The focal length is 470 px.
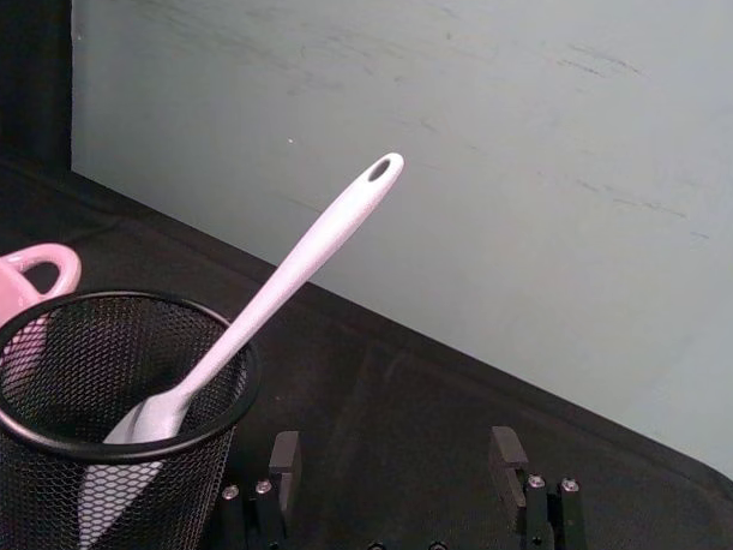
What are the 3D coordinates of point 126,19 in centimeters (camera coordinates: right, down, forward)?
(-38.3, -40.8, 74.1)

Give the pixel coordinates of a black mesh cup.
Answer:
[52,474]

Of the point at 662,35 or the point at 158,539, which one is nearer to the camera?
the point at 158,539

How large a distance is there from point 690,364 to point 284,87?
0.715 m

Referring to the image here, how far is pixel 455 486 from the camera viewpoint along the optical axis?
302 millimetres

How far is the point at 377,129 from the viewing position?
0.685 meters

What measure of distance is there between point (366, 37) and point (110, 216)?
1.371ft

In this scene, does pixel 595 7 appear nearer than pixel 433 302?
Yes

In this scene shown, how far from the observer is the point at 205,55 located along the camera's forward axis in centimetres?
72.3

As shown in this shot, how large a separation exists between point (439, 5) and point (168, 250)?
18.29 inches

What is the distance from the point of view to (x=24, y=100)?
30.08 inches

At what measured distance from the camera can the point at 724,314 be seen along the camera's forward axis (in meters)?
0.636

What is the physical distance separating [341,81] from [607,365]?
0.577 m

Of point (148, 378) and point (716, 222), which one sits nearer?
point (148, 378)

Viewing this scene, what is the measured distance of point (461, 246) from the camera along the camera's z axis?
2.335ft

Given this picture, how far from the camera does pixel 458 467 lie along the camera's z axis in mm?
315

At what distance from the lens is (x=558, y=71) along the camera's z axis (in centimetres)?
59.3

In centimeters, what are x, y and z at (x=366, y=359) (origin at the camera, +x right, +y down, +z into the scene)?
(0.0, 6.7, 37.5)

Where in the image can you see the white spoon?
(294, 264)
